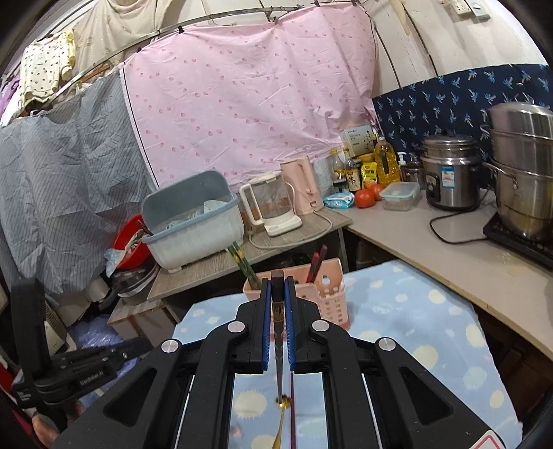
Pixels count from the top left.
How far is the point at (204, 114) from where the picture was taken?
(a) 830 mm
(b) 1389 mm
a
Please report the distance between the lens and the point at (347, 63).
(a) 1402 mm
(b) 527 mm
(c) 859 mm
c
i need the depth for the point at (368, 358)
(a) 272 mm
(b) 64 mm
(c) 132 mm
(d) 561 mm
b
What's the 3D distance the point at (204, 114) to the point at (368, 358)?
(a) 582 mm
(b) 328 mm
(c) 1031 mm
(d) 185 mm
c
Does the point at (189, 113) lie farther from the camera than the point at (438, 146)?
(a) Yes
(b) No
a
